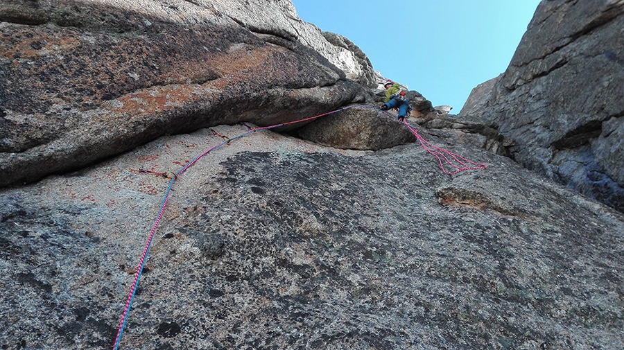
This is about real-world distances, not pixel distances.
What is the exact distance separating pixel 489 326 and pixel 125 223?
457 cm

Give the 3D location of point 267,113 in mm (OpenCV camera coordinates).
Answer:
(-1029, -1442, 8891)

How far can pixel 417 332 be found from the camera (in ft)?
13.2

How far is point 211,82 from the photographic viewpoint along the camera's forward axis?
762 cm

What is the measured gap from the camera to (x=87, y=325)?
11.1 ft

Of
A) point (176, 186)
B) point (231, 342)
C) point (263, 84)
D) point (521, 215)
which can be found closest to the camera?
point (231, 342)

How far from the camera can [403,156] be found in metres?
9.47

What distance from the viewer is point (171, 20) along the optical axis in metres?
7.92

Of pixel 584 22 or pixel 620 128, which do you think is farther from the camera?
pixel 584 22

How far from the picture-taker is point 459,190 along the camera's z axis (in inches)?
285

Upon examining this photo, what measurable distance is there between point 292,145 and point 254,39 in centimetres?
285

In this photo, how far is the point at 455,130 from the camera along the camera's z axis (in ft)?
41.2

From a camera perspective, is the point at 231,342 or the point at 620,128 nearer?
the point at 231,342

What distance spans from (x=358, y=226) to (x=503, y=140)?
9.89 meters

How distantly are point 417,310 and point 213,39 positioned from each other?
6.90 meters

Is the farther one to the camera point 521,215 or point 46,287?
point 521,215

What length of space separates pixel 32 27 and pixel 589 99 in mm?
13547

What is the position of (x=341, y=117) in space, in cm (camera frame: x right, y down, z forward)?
(80, -156, 1030)

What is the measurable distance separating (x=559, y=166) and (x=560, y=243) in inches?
249

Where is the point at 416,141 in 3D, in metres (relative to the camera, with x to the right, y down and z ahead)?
(2.93, -0.93, 10.67)

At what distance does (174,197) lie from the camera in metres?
5.43

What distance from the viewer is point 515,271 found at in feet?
17.9

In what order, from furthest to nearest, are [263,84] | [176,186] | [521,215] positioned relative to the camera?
[263,84], [521,215], [176,186]
